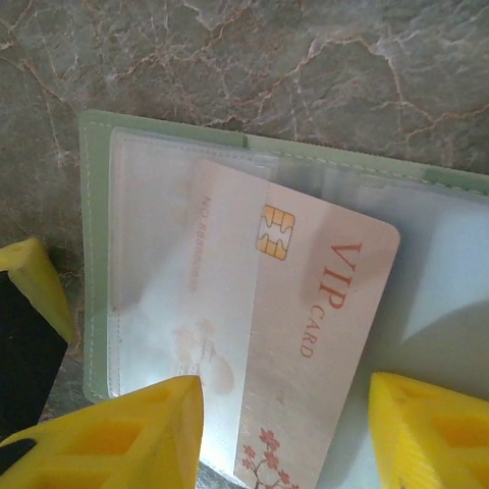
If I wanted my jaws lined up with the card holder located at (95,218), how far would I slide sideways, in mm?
Maybe 66 millimeters to the left.
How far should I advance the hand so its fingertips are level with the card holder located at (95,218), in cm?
Looks like 5.9 centimeters.
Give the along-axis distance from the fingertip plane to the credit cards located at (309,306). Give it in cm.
1.0 centimeters more.
